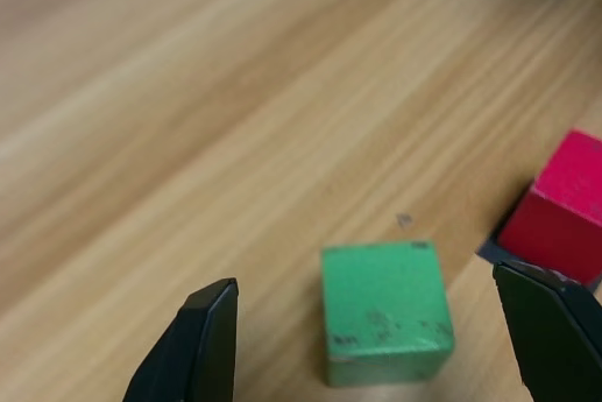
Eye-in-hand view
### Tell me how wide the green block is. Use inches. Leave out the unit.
1.5

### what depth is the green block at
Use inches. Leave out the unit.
5.7

